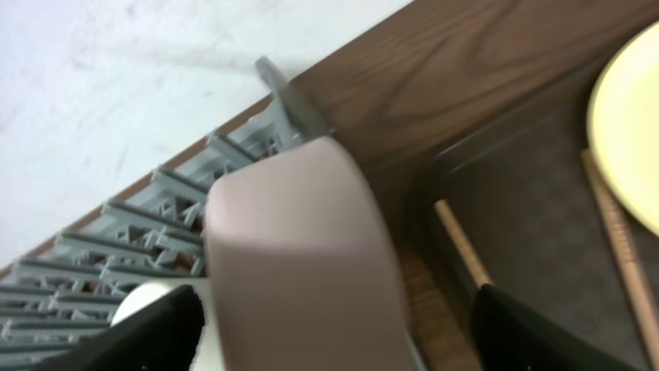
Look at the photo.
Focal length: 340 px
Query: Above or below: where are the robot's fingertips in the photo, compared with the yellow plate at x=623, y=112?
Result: below
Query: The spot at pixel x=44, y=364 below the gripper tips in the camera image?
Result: yes
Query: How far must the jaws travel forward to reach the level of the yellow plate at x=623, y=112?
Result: 5.5 inches
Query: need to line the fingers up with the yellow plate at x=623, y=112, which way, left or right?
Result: right
